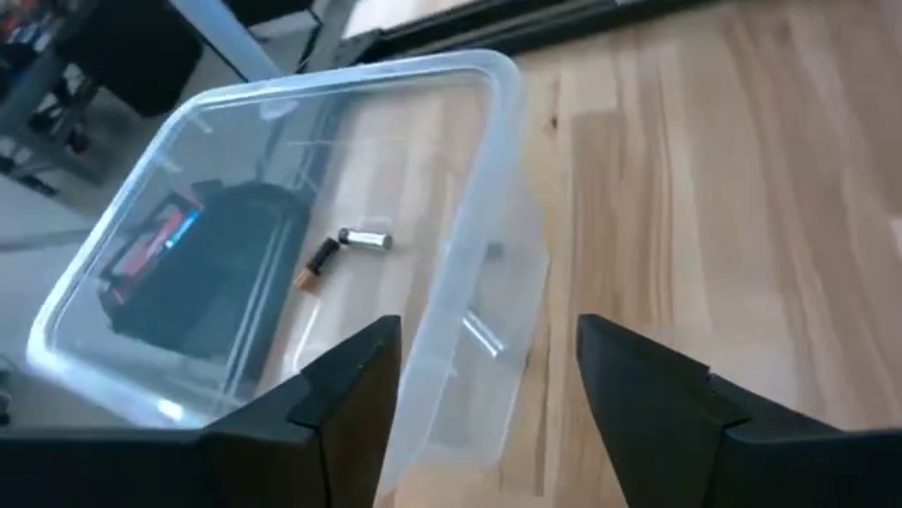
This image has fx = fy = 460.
How much further along its pointing direction must the tool tip go to reach the level of the silvery cylindrical battery near <355, 239> in millimetres? No need to be exact.

266 mm

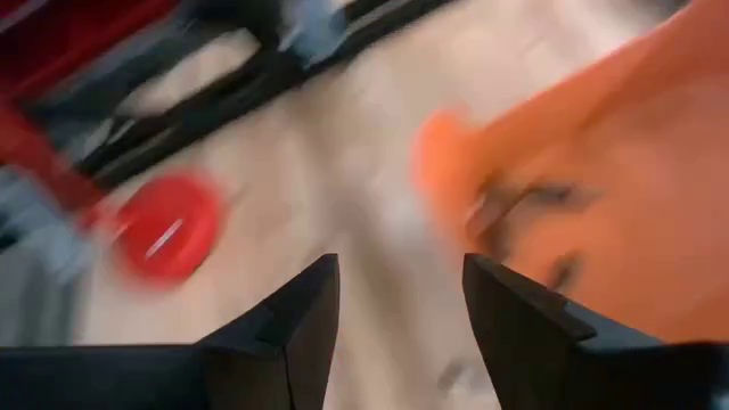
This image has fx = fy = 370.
How much further along its pointing direction must the tool tip go to reach the level of the orange bin near <621, 132> in millimetres? No need to be exact.

213 mm

